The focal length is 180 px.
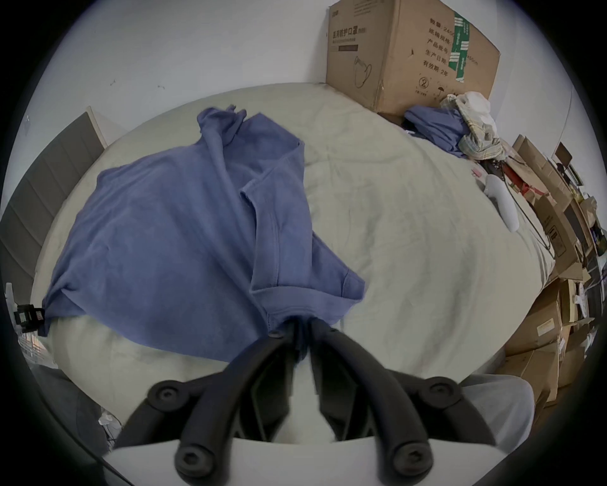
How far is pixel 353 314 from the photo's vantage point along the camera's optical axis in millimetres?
136

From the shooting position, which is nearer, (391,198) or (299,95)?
(391,198)

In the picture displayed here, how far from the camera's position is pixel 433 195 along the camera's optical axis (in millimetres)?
215

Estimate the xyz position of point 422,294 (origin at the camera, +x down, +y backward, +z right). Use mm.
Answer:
(48, -142, 112)

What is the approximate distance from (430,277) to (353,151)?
21.8cm

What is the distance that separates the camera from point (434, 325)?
0.13 metres

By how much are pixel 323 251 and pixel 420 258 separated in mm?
105

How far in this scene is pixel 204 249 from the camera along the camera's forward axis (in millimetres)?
165

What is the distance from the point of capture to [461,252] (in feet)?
0.54

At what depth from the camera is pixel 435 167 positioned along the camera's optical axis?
261 mm

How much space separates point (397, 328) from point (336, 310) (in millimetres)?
58

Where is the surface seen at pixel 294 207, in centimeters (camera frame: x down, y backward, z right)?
(-3.4, -16.7, -0.9)

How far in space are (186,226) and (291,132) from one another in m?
0.25

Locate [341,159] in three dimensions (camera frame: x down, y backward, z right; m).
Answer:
(-0.125, -0.245, 0.056)

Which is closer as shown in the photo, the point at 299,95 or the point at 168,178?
the point at 168,178

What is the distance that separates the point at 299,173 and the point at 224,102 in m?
0.59

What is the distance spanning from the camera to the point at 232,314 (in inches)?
5.22

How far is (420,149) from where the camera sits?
295 millimetres

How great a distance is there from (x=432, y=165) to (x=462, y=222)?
0.14 metres

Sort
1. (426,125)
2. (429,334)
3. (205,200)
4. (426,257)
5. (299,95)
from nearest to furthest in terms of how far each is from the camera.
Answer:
(429,334)
(426,257)
(205,200)
(426,125)
(299,95)

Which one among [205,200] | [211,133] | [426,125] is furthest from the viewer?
[426,125]

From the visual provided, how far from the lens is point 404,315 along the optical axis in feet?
0.44

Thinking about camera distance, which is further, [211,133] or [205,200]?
[211,133]
